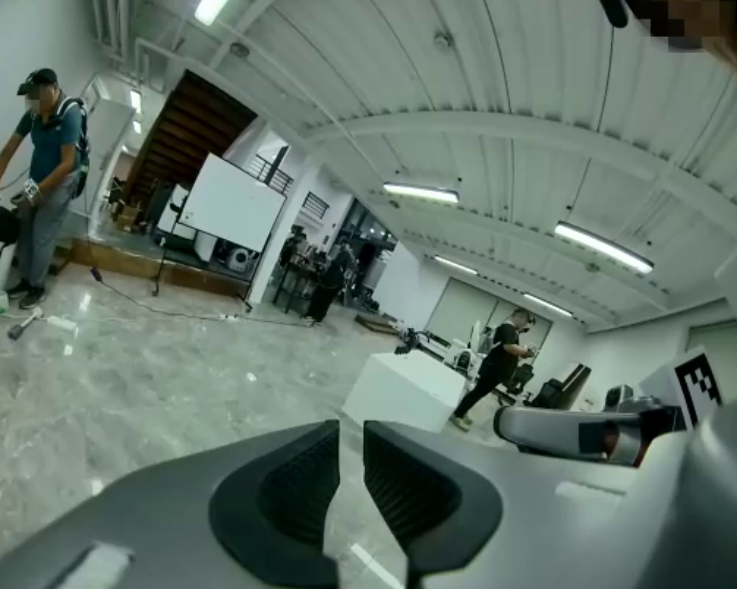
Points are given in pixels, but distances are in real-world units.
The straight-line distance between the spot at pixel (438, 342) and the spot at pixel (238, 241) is 18 ft.
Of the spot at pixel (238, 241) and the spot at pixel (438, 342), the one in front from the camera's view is the spot at pixel (238, 241).
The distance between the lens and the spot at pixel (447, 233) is 15 ft.
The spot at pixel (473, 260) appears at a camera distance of 16 ft.
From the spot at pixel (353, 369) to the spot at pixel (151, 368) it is 7 ft.
